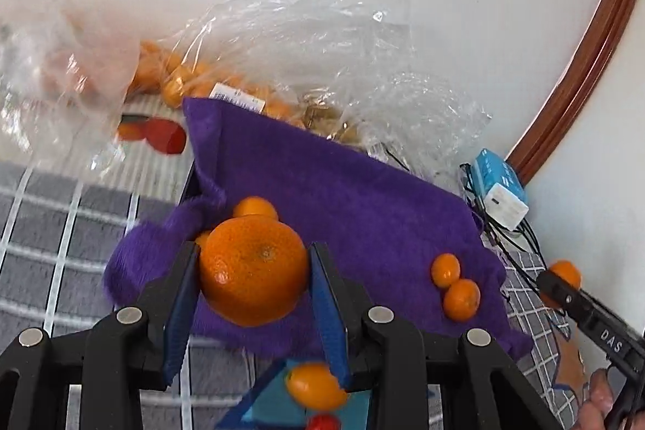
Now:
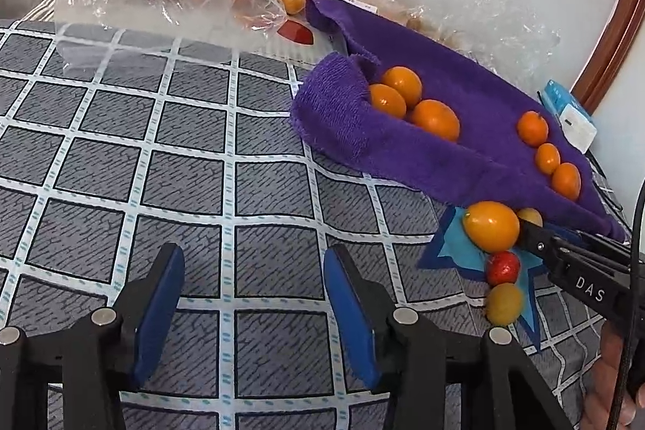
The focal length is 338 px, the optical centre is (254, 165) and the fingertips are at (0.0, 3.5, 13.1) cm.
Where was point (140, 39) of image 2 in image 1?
out of view
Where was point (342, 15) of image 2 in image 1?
[209, 126]
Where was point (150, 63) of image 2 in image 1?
out of view
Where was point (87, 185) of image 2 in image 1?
out of view
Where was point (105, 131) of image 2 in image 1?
out of view
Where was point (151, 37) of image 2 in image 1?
[5, 169]
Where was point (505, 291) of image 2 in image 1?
out of view
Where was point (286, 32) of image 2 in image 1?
[157, 137]
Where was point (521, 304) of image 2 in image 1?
out of view
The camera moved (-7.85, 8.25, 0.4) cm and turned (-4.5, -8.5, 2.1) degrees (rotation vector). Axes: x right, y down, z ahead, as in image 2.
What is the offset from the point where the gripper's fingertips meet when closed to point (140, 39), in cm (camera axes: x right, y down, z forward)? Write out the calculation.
Same point in image 1: out of view, so can't triangulate
Depth by eye ≈ 21.3 cm
Right of the camera ≈ -7.9 cm
Down from the camera ≈ -8.7 cm
Offset = (right, down, depth) − fingertips = (-7.9, -8.7, 21.3) − (0.0, 3.5, 13.1) = (-7.9, -12.2, 8.2) cm
Would closing now pinch that exact spot? no
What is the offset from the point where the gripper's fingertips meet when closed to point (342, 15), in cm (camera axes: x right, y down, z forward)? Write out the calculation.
Same point in image 1: (209, 126)
Lens distortion: too large to triangulate
Depth by eye ≈ 28.2 cm
Right of the camera ≈ 8.2 cm
Down from the camera ≈ -13.8 cm
Offset = (right, down, depth) − fingertips = (8.2, -13.8, 28.2) − (0.0, 3.5, 13.1) = (8.2, -17.3, 15.1) cm
Would closing now pinch that exact spot? no
